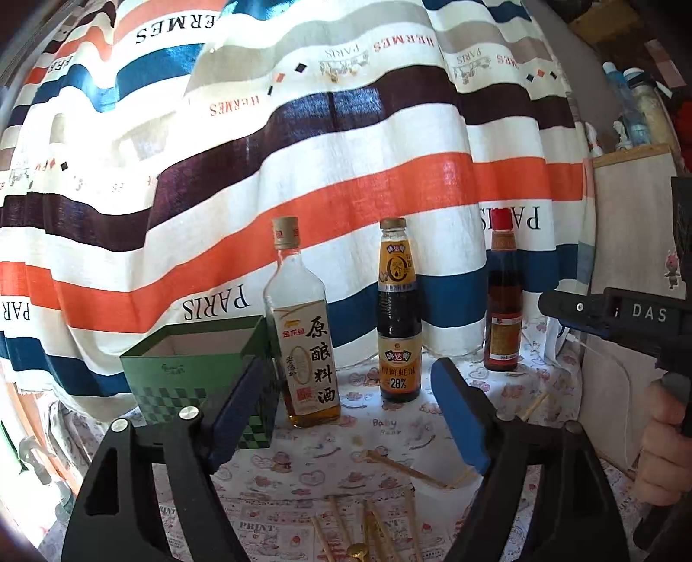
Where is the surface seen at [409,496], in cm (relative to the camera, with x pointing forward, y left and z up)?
(30.2, -9.8, -31.3)

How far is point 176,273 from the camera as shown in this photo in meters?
0.306

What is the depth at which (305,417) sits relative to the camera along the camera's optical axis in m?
0.305

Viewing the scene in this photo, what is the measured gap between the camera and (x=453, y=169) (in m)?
0.263

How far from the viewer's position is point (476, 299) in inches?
11.76

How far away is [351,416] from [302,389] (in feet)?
0.270

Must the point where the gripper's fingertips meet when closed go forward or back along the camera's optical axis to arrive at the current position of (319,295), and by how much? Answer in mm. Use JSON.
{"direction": "forward", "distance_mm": 163}

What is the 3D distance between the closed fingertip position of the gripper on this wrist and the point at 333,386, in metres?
0.201

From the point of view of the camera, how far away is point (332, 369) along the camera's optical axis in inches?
12.22

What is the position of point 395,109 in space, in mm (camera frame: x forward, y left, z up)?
(266, -62, 219)

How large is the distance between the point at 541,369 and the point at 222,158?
1.896ft

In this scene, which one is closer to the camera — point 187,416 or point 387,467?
point 187,416

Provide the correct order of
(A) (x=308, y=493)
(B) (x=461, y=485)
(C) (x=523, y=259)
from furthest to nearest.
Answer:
(C) (x=523, y=259) > (A) (x=308, y=493) > (B) (x=461, y=485)

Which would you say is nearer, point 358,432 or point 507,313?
point 358,432

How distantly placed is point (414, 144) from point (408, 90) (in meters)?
0.074

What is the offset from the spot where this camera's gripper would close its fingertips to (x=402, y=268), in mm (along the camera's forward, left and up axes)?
(182, -69, 60)

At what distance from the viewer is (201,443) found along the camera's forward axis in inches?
2.41

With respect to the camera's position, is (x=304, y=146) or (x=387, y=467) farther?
(x=387, y=467)

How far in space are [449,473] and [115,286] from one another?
54.8cm

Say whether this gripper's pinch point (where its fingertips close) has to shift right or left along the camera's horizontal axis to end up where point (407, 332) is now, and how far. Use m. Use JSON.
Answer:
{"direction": "right", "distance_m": 0.079}

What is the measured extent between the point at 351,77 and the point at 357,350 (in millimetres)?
390

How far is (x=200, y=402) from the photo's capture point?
0.806 feet

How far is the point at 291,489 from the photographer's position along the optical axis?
298mm

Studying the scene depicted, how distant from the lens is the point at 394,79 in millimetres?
250

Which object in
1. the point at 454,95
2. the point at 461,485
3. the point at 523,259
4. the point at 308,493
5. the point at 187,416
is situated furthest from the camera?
the point at 523,259

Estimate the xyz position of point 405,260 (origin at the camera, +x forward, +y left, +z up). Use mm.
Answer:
(313, -73, 34)

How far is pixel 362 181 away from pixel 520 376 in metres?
0.372
